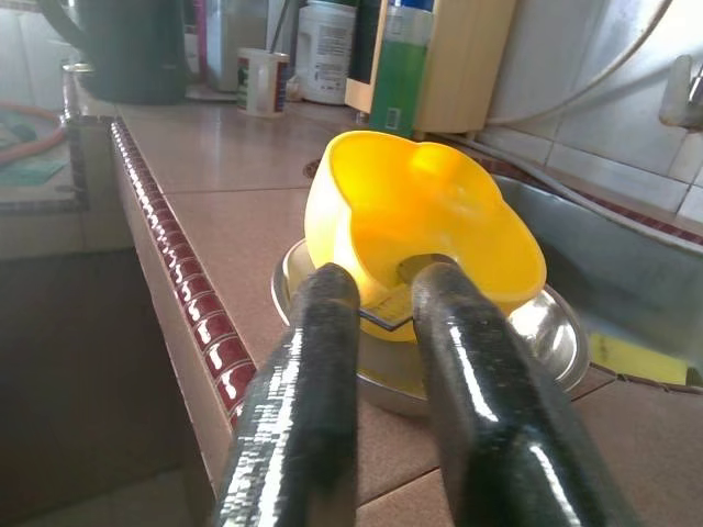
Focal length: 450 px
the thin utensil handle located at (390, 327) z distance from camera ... 0.121 m
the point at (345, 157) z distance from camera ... 0.216 m
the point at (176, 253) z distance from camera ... 0.274 m
